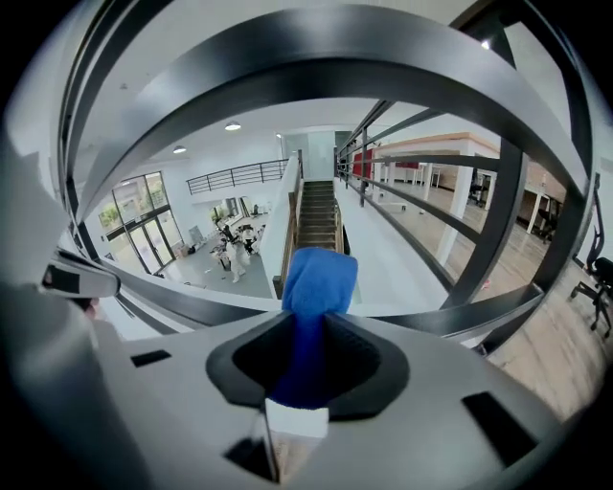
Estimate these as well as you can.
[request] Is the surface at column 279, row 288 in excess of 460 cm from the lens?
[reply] No
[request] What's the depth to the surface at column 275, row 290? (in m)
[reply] Around 2.952 m
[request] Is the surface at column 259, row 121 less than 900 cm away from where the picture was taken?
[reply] Yes
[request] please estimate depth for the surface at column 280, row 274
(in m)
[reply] Around 3.274 m
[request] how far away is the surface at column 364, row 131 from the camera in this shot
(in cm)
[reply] Around 120.1 cm
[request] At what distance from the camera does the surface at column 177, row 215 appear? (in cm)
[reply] Around 593.8 cm
